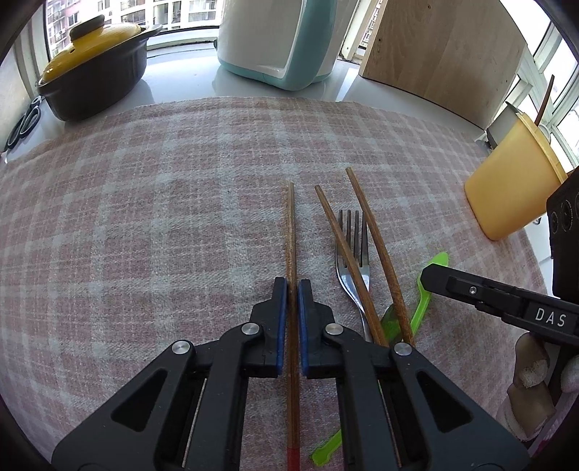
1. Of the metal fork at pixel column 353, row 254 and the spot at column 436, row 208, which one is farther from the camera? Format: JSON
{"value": "spot at column 436, row 208"}
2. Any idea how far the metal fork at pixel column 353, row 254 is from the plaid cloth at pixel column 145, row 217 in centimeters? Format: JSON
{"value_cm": 14.1}
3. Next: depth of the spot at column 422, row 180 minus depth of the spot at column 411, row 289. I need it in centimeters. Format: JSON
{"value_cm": 6.2}
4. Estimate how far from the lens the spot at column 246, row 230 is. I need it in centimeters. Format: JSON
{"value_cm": 13.7}
